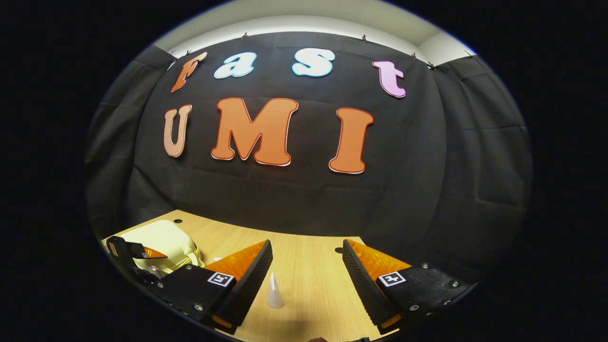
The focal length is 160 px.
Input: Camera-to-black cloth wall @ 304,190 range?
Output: Roughly 63.6cm.
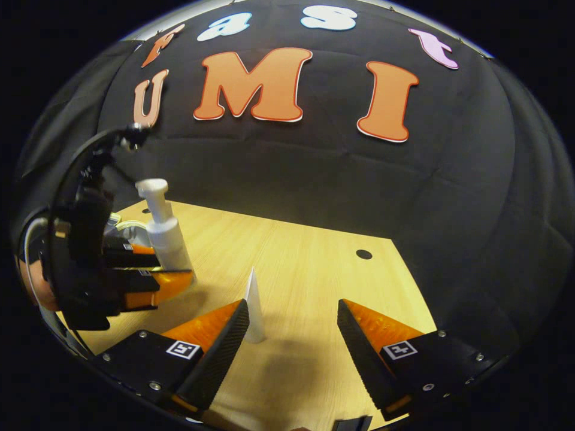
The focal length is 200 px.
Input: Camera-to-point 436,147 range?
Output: Roughly 43.2cm.
